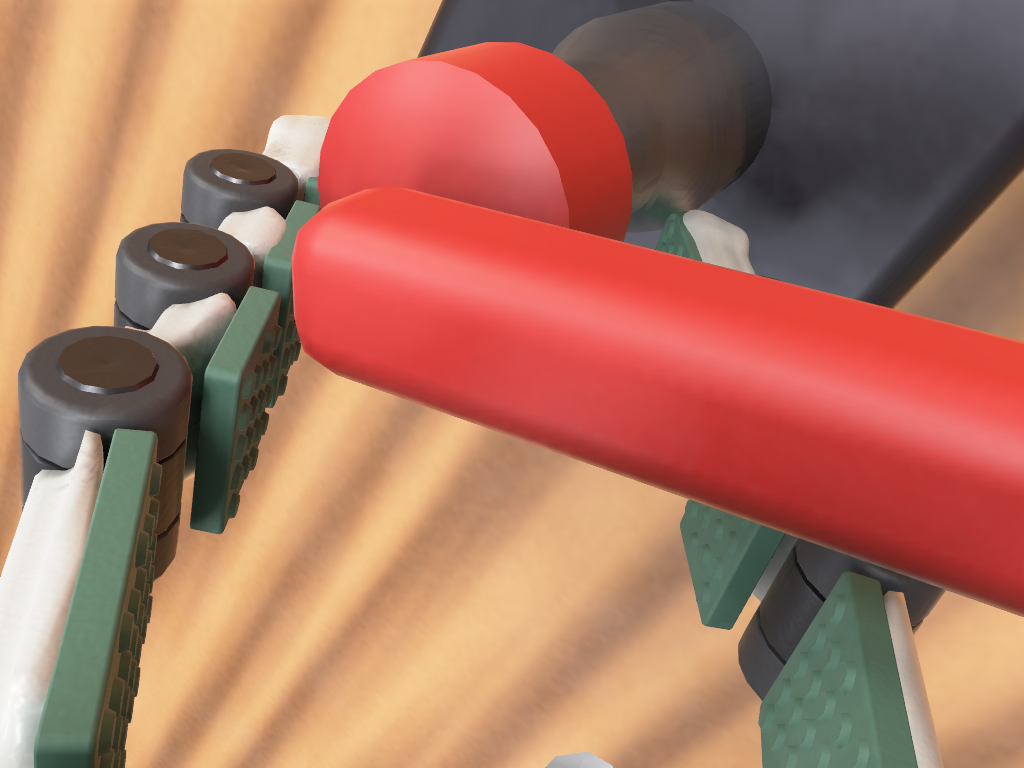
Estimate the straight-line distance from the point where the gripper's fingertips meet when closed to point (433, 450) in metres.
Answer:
0.197

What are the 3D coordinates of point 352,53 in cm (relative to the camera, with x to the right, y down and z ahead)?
(-4.8, -9.9, 29.2)

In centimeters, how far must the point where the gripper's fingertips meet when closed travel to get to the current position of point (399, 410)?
19.7

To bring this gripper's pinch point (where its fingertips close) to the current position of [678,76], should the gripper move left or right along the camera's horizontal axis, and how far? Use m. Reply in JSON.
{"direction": "right", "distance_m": 0.027}

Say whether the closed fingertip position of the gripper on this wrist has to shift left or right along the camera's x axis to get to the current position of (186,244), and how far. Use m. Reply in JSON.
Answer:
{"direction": "left", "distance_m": 0.035}

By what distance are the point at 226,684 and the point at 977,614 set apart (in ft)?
1.122

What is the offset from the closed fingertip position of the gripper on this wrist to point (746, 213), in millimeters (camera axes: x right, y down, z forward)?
(46, -16, 34)

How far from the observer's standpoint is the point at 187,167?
0.127 metres

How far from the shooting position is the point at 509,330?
3.24 inches

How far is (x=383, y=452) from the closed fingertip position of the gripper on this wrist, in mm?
212

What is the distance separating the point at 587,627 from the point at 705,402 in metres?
0.274

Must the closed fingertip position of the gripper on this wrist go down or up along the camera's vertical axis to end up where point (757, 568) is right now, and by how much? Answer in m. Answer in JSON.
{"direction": "down", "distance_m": 0.036}

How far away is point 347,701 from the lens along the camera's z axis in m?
0.424

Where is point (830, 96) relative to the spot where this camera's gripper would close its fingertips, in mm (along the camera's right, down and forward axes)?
(56, -34, 19)

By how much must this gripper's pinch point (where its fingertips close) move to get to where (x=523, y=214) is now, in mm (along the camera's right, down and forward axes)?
(3, -3, -40)

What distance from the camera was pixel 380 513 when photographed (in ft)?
1.202

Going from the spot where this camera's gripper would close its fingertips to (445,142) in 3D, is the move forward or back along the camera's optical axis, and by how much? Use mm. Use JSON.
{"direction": "back", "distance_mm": 40}

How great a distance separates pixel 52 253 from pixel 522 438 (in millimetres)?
372

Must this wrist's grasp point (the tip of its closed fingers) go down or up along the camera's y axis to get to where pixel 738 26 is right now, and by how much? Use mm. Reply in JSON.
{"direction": "up", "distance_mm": 46}

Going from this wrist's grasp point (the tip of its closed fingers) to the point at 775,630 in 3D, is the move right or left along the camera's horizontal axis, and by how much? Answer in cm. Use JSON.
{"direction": "right", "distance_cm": 3.0}
